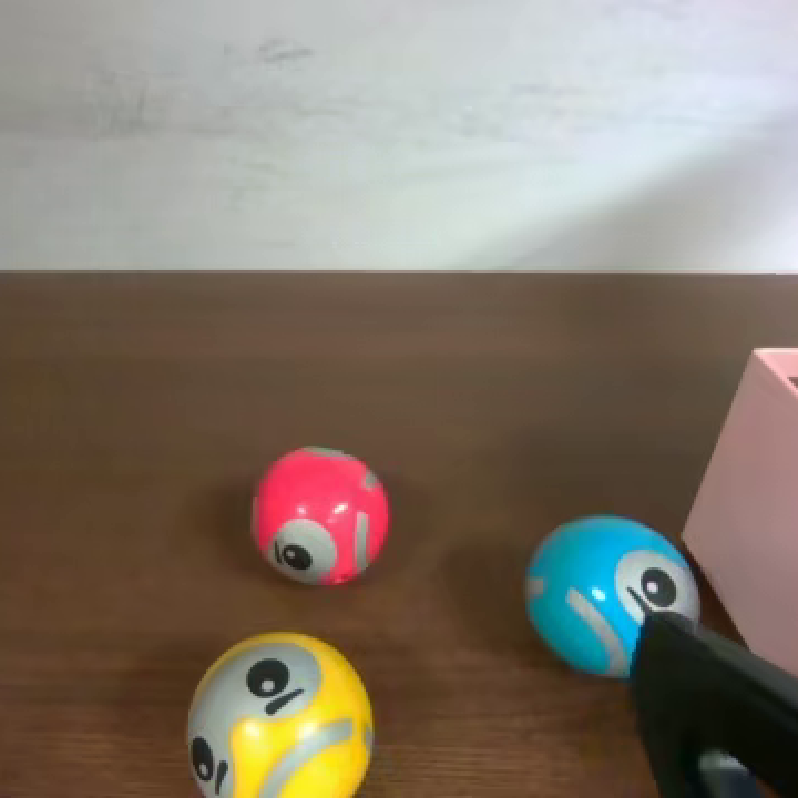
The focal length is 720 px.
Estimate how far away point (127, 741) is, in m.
0.257
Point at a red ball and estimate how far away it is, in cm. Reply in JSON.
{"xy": [322, 502], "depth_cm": 29.1}
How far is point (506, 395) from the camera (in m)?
0.448
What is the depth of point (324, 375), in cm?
47.2
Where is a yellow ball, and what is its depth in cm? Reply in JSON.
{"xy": [282, 712], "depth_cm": 20.3}
